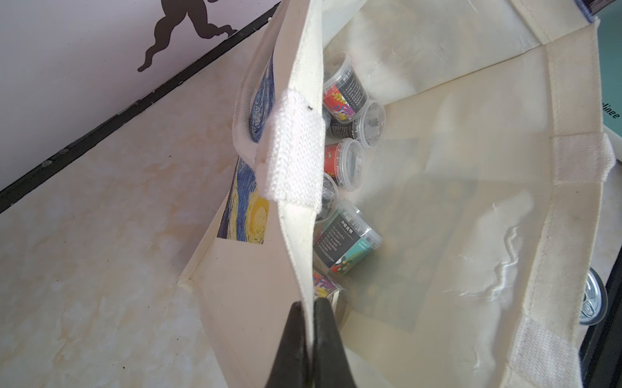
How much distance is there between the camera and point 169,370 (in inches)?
12.51

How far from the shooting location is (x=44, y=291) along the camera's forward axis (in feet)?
1.06

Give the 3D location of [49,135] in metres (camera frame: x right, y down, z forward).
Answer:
(-0.392, -0.082, 0.361)

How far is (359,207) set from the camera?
0.36m

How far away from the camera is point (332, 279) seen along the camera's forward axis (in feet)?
1.02

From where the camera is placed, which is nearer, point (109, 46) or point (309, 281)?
point (309, 281)

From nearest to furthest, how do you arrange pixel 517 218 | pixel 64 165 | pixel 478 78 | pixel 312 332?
pixel 312 332, pixel 517 218, pixel 478 78, pixel 64 165

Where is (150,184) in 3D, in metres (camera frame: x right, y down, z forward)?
(-0.243, -0.014, 0.375)

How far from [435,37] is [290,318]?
0.31 meters

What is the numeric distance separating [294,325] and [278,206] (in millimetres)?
35

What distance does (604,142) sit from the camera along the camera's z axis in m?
0.20

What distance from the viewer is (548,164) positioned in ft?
0.75

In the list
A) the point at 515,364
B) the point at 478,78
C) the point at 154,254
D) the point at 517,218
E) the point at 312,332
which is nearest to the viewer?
the point at 312,332

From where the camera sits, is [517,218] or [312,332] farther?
[517,218]

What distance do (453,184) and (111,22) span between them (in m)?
0.49

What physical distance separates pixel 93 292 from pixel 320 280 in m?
0.30

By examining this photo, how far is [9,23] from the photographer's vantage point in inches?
10.40

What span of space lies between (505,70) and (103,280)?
0.53 meters

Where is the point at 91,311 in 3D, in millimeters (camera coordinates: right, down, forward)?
(-280, 140, 324)

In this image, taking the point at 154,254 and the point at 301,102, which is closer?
the point at 301,102

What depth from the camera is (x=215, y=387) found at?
0.32 metres

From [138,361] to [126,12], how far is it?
43.9 cm

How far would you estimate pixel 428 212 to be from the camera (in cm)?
30.1
